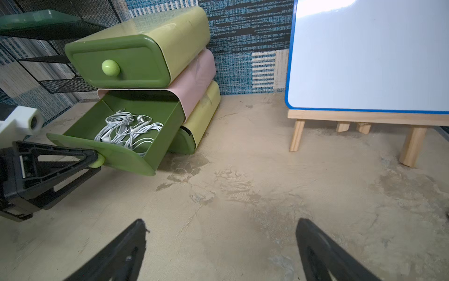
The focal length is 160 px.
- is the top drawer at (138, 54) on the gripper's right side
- No
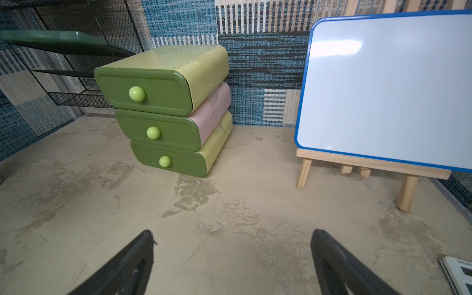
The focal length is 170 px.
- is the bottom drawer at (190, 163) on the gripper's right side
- No
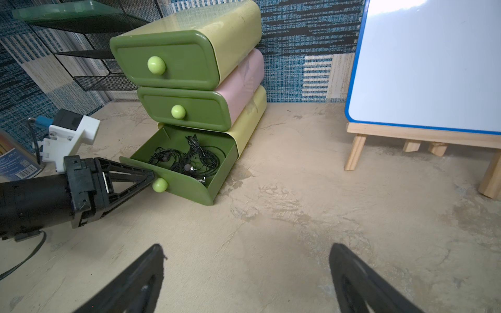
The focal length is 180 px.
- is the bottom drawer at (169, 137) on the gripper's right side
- No
